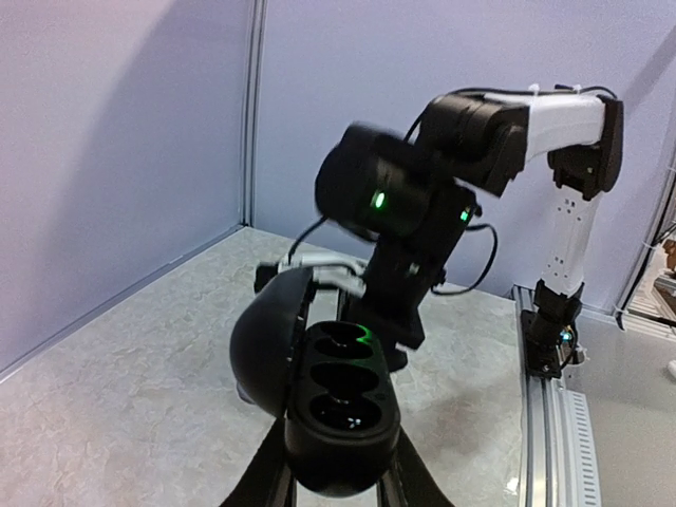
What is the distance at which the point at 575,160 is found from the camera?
14.68 inches

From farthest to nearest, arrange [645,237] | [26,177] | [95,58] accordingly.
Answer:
1. [645,237]
2. [95,58]
3. [26,177]

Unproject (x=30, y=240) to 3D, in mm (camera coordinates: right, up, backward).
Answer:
(-470, 13, -417)

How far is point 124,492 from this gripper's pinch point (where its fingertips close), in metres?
0.371

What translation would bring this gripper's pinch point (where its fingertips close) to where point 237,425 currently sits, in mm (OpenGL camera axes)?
(-123, -169, -312)

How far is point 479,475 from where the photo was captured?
1.177ft

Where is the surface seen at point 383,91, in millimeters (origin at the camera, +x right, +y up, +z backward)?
(109, 351, -746)

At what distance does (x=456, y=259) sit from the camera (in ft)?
2.750

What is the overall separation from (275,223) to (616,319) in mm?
945

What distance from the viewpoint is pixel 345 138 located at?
23.3 cm

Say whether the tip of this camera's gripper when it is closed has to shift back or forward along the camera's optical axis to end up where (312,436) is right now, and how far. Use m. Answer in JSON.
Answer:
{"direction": "back", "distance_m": 0.032}

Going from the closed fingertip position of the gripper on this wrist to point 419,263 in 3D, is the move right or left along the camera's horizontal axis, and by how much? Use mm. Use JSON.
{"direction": "right", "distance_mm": 63}

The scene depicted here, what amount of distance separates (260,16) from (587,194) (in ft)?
2.696

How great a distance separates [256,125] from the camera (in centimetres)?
90.1

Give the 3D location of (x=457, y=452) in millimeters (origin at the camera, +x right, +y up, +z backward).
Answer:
(157, -260, -392)

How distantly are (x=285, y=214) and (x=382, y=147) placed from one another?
77.2 cm

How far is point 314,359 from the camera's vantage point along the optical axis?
80 millimetres

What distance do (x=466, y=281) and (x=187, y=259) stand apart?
0.663 metres

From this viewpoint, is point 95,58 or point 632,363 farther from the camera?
point 632,363

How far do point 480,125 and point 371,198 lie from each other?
96 millimetres

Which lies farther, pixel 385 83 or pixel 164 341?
pixel 385 83

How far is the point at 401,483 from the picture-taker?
62mm

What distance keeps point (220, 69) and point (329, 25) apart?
271 mm

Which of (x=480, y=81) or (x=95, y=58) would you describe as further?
(x=480, y=81)

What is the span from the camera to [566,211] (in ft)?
1.416

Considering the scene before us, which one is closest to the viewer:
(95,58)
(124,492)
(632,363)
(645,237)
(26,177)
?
(124,492)

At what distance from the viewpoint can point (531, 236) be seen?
29.29 inches
